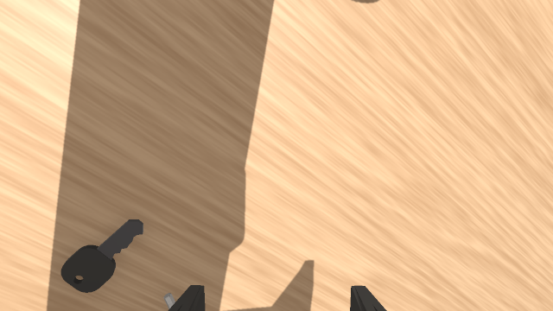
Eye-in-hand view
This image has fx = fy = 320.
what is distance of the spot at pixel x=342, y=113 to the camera 17.0 cm or so.
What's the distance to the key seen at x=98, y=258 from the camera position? 14.3 cm.
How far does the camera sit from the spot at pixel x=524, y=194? About 22.0 cm.
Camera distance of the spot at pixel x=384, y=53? Somewhere near 17.2 cm.
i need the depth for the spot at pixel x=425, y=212 19.8 cm, roughly.
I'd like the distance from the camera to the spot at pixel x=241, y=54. Maybe 15.0 cm.
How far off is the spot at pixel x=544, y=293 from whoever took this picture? The depth is 24.4 cm.
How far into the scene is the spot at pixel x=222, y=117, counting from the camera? It's about 15.2 cm away.
